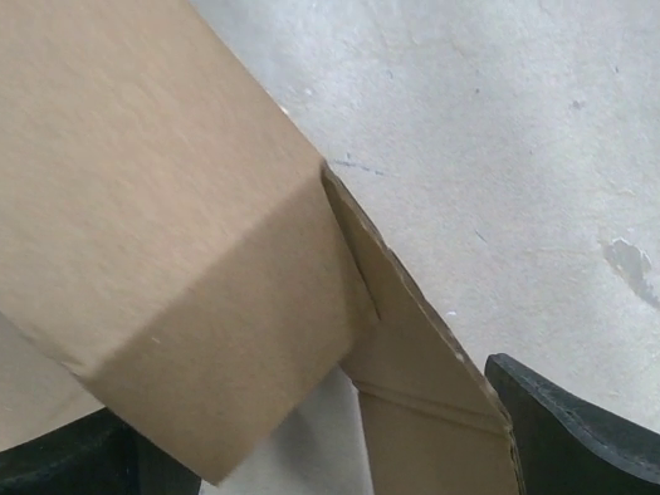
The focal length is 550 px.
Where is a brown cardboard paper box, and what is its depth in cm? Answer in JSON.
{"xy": [62, 131], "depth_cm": 7.4}
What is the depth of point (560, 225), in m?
0.20
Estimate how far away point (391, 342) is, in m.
0.12
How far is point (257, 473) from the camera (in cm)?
17.6
